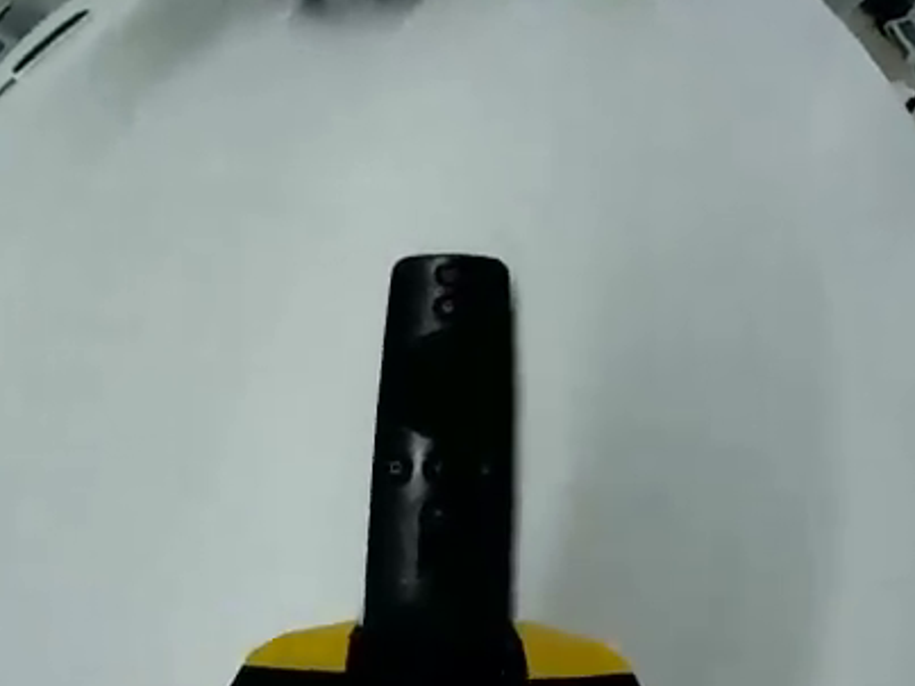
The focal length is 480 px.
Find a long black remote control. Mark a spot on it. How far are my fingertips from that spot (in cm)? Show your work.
Where the fingertips would meet: pixel (433, 569), depth ≈ 12.4 cm
Long black remote control: pixel (434, 632), depth ≈ 10.4 cm
Forward = object depth - fingertip depth = 10.4 - 12.4 = -2.0 cm
Right of the fingertips ≈ 0.1 cm
Down from the fingertips ≈ 0.9 cm
Total distance = sqrt(forward^2 + right^2 + down^2) = sqrt((-2.0)^2 + 0.1^2 + 0.9^2) = 2.2 cm
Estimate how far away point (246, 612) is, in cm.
12.9
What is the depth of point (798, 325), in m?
0.152
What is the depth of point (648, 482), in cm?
13.7
